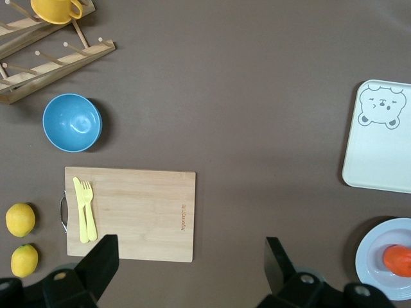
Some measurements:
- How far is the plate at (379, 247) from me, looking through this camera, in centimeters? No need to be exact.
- 64 cm.
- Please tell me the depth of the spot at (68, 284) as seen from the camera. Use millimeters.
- 101 mm.
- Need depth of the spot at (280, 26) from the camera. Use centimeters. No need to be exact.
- 59 cm.
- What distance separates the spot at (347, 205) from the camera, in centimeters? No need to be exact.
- 64 cm.
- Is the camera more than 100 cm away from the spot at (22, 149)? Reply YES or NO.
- NO.
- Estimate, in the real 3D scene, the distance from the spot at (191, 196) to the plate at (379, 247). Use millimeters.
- 511 mm.
